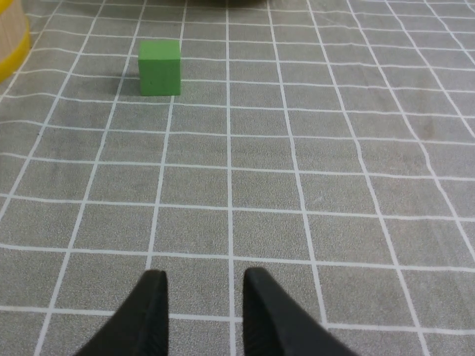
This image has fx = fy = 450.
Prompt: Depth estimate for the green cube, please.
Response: ~36.5 cm

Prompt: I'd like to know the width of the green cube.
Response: ~3.4 cm

